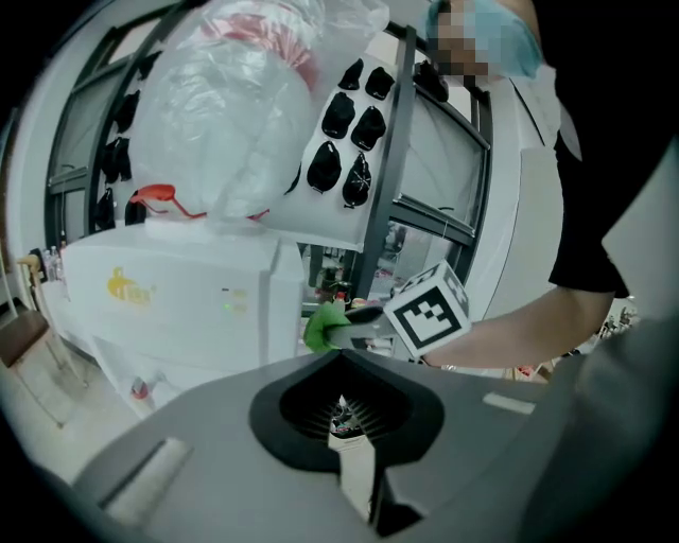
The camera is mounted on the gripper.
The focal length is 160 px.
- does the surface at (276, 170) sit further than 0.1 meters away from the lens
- Yes.
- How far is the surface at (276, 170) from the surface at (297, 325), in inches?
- 6.6 inches.
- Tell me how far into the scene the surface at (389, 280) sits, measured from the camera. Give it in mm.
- 1011 millimeters.
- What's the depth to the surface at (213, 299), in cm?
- 9.1 centimeters.
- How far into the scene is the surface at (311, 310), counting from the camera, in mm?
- 834 millimeters.
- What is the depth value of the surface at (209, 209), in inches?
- 5.3 inches.
